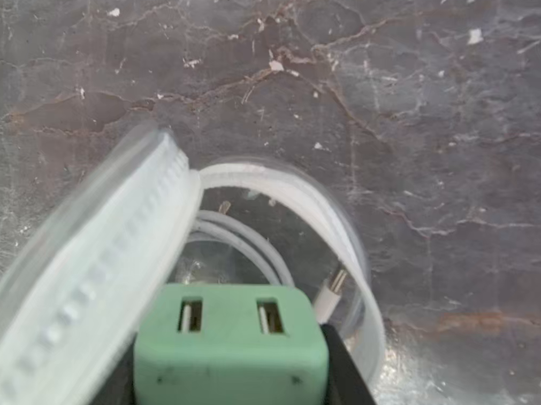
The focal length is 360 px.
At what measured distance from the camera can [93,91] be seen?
0.465 ft

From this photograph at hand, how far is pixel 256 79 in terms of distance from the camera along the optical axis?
0.439ft

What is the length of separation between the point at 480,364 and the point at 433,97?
3.37 inches

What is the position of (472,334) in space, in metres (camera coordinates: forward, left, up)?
(0.139, -0.066, -0.040)

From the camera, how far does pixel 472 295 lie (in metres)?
0.137

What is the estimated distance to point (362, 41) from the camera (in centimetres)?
12.8

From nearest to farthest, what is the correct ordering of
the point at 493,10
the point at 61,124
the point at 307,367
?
the point at 307,367
the point at 493,10
the point at 61,124

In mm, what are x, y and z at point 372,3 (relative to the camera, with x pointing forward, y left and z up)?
(125, -35, 65)

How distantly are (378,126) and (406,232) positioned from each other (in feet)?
0.117

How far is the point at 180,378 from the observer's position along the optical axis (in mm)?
70

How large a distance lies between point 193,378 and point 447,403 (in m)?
0.109

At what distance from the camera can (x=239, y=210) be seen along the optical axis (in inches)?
5.59

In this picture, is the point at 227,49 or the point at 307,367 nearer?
the point at 307,367

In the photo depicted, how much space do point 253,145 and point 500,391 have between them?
113 millimetres

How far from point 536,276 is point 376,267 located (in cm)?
4.8

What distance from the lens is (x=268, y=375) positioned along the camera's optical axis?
73mm

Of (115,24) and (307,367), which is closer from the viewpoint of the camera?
(307,367)

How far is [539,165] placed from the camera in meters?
0.128

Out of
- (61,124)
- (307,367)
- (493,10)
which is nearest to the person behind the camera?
(307,367)

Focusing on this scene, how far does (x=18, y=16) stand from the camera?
141 millimetres

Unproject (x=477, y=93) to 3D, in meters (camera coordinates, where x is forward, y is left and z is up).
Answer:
(0.127, -0.067, 0.034)
